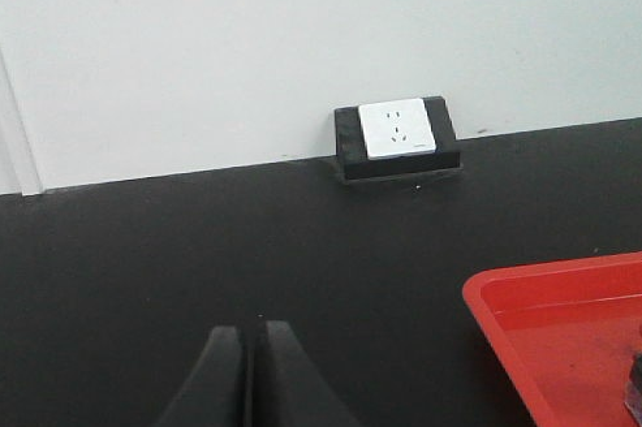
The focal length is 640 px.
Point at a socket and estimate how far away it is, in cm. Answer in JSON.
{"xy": [393, 125], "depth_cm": 83.2}
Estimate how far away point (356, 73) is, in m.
0.852
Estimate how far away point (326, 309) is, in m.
0.588
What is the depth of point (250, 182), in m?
0.853
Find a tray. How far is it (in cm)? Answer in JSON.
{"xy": [559, 320], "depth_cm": 53.1}
